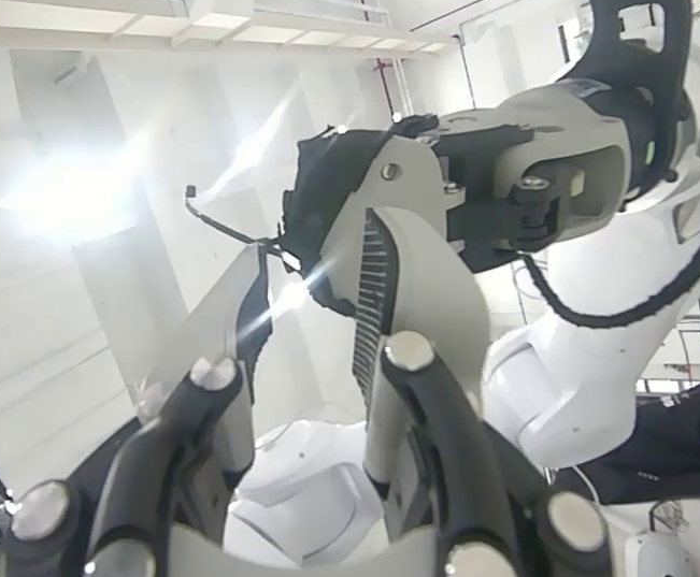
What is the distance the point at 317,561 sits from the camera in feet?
1.607

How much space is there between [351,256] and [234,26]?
247.21 inches

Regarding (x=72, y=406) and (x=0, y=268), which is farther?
(x=72, y=406)

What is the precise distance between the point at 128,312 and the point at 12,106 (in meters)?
2.279

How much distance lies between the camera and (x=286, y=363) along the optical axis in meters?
5.311

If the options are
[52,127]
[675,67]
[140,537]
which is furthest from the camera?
[52,127]

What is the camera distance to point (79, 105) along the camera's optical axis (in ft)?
15.026

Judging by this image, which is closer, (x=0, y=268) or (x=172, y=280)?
(x=0, y=268)

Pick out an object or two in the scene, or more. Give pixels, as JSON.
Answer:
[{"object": "zip tie", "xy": [216, 226]}]

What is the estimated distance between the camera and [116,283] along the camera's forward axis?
4.887m

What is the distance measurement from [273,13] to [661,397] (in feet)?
20.107

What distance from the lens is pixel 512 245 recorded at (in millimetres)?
183

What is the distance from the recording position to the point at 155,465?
0.074 meters

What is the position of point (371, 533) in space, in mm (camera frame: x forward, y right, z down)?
(517, 18, 245)

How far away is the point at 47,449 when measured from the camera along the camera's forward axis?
438.5cm

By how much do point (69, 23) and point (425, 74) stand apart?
5026mm

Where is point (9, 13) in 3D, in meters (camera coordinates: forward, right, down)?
(3.553, -2.857, -2.305)

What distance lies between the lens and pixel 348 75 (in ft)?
23.322
